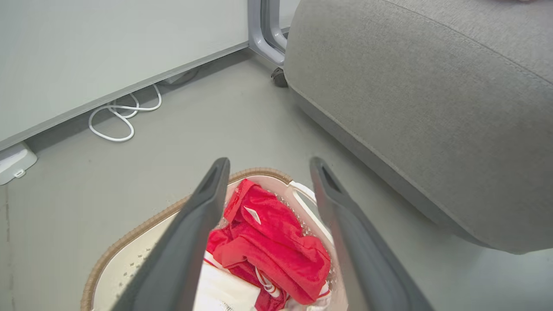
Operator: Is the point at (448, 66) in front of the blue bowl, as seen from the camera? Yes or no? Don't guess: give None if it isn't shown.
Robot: None
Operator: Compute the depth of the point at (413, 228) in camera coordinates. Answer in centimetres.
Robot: 43.4 centimetres
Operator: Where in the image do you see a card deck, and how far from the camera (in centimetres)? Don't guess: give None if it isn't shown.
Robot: None
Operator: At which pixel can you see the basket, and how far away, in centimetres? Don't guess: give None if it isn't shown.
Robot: (130, 242), 26.2 centimetres
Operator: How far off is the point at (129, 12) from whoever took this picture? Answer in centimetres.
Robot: 42.9 centimetres
